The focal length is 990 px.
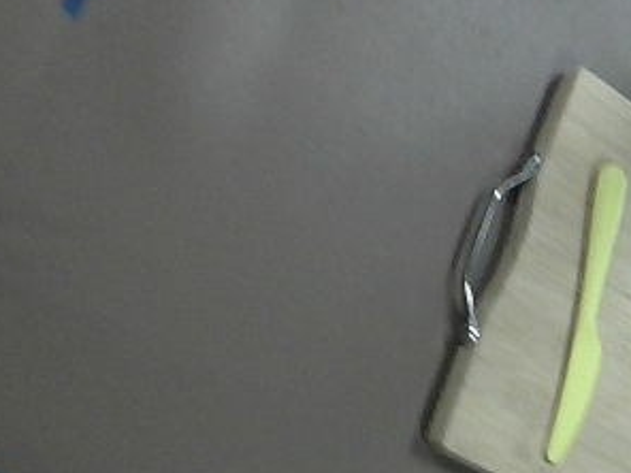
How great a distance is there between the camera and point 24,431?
460 mm

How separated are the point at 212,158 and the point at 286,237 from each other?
0.182 ft

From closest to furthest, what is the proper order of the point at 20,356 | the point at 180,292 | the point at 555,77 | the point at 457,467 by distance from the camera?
the point at 20,356 < the point at 180,292 < the point at 457,467 < the point at 555,77

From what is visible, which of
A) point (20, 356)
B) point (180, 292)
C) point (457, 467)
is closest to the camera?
point (20, 356)

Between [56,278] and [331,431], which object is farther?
[331,431]

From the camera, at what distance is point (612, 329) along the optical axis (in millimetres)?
574

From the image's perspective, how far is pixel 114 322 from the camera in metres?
0.480

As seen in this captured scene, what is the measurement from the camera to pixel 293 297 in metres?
0.515

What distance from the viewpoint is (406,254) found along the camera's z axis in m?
0.543

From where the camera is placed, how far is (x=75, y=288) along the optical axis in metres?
0.474

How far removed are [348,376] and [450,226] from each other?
0.340ft

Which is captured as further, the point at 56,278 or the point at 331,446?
the point at 331,446

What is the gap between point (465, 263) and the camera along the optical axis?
55.5 centimetres

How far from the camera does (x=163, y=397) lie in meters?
0.486

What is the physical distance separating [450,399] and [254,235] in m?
0.139

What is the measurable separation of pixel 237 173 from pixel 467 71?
15.3cm

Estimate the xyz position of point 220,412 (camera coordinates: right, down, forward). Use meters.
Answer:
(-0.047, 0.087, 0.496)

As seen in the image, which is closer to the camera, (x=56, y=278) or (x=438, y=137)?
(x=56, y=278)

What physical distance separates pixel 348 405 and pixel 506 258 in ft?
0.406

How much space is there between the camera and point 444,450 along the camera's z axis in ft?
1.731

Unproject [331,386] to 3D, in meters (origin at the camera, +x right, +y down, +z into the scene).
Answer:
(0.009, 0.079, 0.519)

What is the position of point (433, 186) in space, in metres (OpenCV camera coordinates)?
(0.066, -0.028, 0.553)

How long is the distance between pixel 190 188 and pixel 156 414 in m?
0.111
